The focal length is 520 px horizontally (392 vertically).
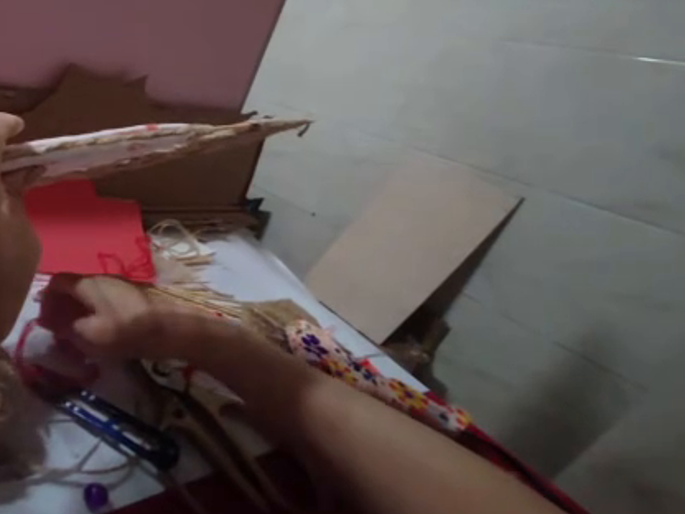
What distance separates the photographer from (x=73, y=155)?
20.6 centimetres

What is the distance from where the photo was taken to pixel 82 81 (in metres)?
0.532

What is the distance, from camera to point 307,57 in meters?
1.712

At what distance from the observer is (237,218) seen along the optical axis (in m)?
0.750

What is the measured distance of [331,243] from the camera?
186.3 cm

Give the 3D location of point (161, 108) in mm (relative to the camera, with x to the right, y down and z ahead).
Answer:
(-199, -236, 628)

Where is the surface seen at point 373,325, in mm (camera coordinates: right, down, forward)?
(66, 239, 1769)

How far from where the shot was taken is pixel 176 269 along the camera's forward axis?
57.5 centimetres

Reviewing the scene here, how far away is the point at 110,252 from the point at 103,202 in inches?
4.43

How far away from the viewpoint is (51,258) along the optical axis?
48.1 centimetres

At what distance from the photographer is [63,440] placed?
0.352 meters

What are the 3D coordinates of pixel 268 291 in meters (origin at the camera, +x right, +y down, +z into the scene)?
(-0.073, 0.054, 0.626)

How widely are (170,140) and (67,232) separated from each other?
0.345m

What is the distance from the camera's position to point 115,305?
340 mm
